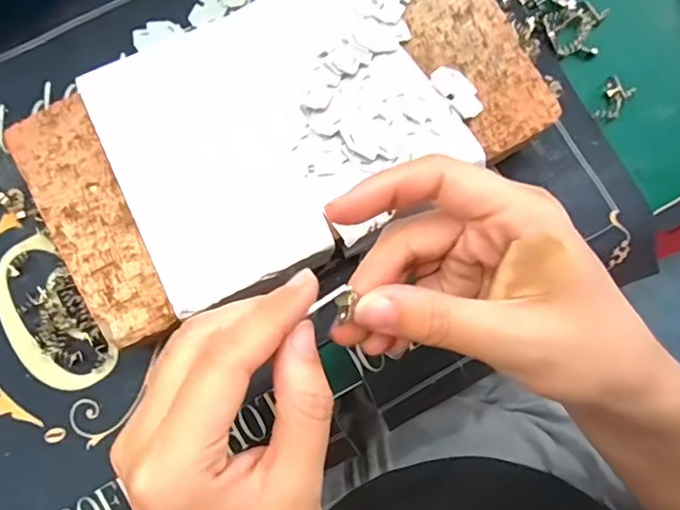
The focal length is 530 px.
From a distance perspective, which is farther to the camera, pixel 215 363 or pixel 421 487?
pixel 421 487

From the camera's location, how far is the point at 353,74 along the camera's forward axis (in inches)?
9.16

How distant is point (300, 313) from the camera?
0.176 meters

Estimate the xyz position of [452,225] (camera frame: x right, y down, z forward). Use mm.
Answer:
(41, -11, 198)

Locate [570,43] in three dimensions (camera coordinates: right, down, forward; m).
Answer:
(0.124, -0.115, 0.300)

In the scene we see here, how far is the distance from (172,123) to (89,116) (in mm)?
35

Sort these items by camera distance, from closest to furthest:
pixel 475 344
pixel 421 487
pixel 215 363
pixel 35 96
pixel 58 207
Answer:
pixel 215 363 → pixel 475 344 → pixel 58 207 → pixel 35 96 → pixel 421 487

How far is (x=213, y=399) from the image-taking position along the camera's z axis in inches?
6.07

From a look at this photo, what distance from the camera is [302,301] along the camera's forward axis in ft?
0.580

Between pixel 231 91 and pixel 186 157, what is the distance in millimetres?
36

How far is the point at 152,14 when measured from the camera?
27.5 cm

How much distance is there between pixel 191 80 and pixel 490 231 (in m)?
0.144

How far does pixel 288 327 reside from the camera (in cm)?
17.2

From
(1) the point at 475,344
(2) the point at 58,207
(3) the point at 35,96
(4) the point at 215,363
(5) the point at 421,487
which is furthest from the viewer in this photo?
(5) the point at 421,487

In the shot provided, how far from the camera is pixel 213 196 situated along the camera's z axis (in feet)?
0.736

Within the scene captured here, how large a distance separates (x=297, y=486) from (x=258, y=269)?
9.0 cm

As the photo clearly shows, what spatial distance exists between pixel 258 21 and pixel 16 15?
0.141 meters

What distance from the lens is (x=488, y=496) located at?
12.42 inches

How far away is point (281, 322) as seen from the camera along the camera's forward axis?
0.171 m

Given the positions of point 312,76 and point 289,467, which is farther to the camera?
point 312,76

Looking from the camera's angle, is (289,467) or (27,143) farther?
(27,143)

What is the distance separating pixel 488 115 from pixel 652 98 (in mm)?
119

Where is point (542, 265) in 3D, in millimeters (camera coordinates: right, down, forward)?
(67, 4, 184)
